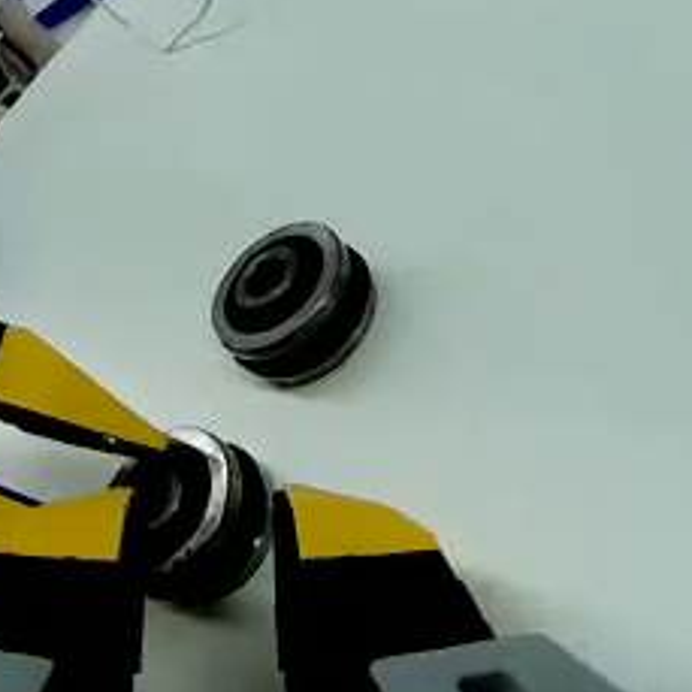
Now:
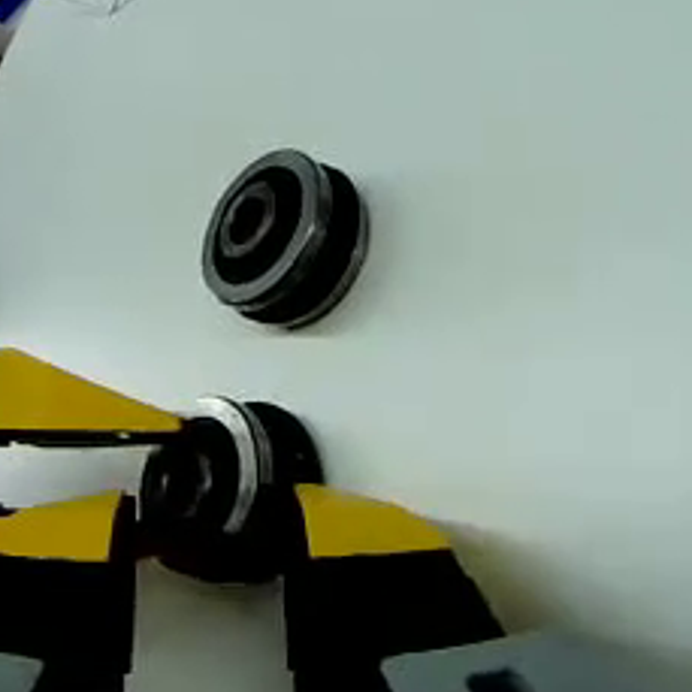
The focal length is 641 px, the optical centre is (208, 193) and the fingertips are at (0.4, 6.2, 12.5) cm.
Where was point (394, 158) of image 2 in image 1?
[409, 251]
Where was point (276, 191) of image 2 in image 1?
[299, 258]
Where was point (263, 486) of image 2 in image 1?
[229, 515]
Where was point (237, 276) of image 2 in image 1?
[243, 325]
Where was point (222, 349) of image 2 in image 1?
[212, 387]
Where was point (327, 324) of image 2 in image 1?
[316, 388]
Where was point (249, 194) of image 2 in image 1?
[272, 254]
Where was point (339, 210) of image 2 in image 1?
[352, 289]
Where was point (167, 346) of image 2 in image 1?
[159, 373]
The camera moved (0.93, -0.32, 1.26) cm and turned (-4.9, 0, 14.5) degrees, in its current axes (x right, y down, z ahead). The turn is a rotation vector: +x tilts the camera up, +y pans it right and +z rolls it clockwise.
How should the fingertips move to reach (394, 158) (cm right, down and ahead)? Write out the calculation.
Match in image 1: (409, 251)
Lens distortion: too large to triangulate
Depth ≈ 15.2 cm
Right of the camera = (x - centre x) × depth / focal length = (394 - 208) × 15.2 / 641 = 4.4 cm
Down from the camera = (y - centre y) × depth / focal length = (158 - 193) × 15.2 / 641 = -0.8 cm
Offset = (right, down, depth) - fingertips = (4.4, -0.8, 15.2) - (0.4, 6.2, 12.5) = (4.0, -7.0, 2.7) cm
If I closed now, would that point be between the fingertips? no
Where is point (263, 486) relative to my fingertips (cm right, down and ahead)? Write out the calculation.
Match in image 1: (229, 515)
Lens distortion: too large to triangulate
Depth ≈ 11.6 cm
Right of the camera ≈ 1.1 cm
Down from the camera ≈ 5.8 cm
Offset = (right, down, depth) - fingertips = (1.1, 5.8, 11.6) - (0.4, 6.2, 12.5) = (0.7, -0.4, -0.9) cm
If I closed now, would that point be between the fingertips? yes
